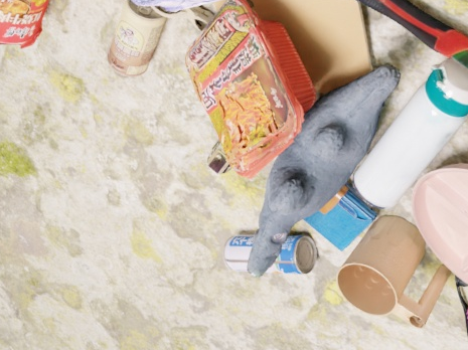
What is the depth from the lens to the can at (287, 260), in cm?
132.8
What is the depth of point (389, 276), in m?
1.138
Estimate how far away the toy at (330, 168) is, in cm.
111.9
